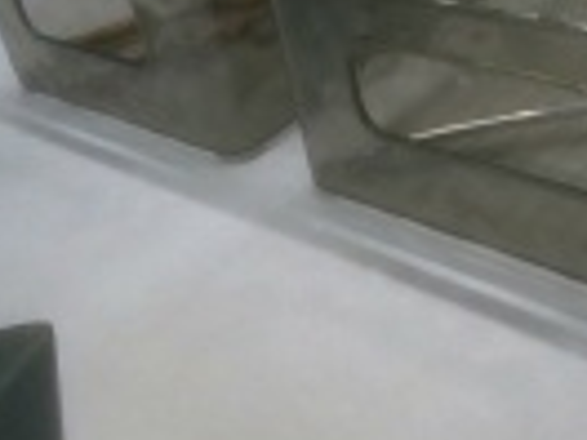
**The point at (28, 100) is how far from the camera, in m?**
0.430

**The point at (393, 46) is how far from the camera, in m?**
0.265

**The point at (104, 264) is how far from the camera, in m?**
0.319

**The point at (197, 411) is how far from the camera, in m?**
0.255

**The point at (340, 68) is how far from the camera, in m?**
0.287

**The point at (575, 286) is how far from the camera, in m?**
0.266

